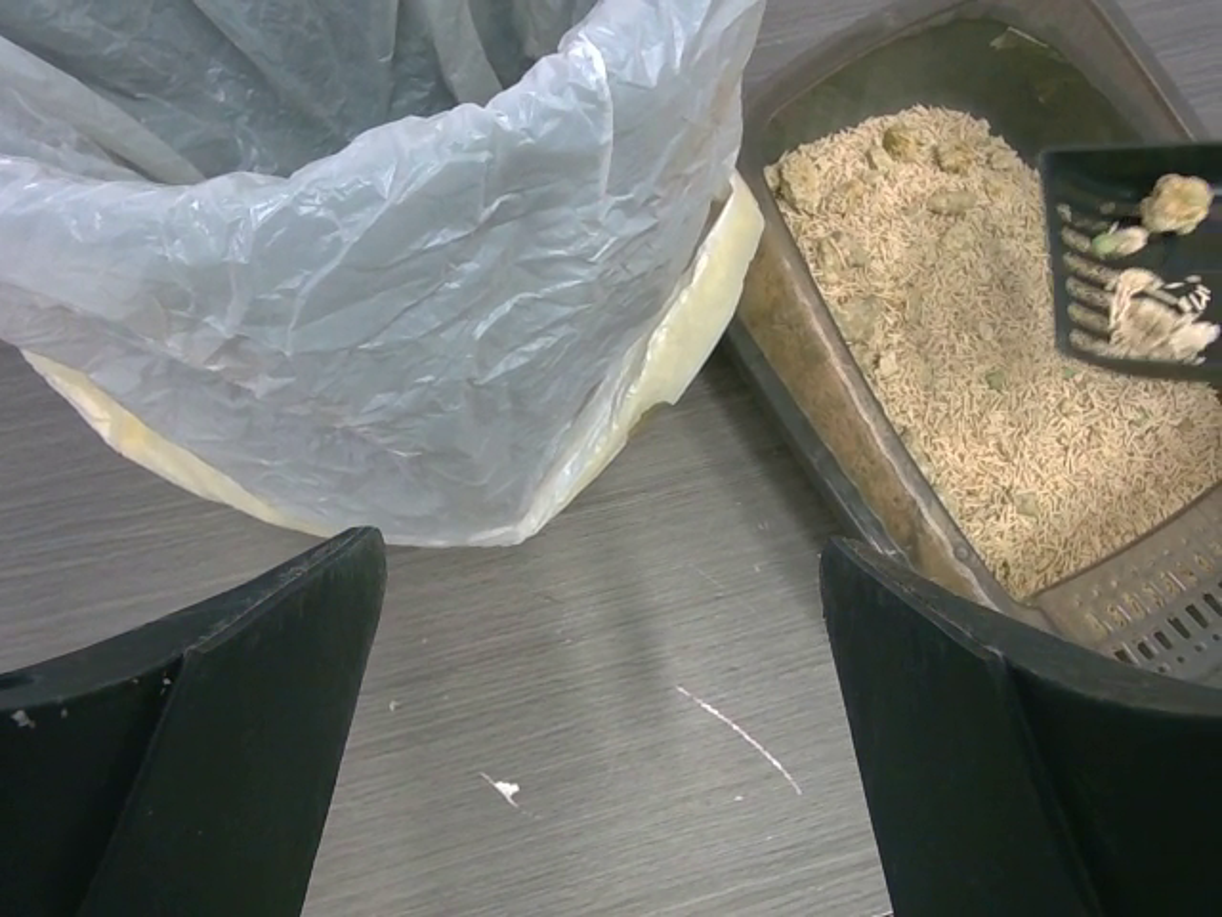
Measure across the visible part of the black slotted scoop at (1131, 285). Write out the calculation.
Actual size ≈ 9.2 cm
Endpoints: (1131, 146), (1131, 373)
Size in pixels = 373 - 146 = 227 px
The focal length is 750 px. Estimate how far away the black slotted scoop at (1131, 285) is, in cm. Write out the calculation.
Depth = focal length * actual size / size in pixels = 750 * 9.2 / 227 = 30.4 cm
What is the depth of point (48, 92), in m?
0.204
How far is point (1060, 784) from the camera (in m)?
0.071
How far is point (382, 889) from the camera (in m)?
0.347
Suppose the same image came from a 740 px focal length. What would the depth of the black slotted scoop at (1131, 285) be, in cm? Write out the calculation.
Depth = focal length * actual size / size in pixels = 740 * 9.2 / 227 = 30.0 cm
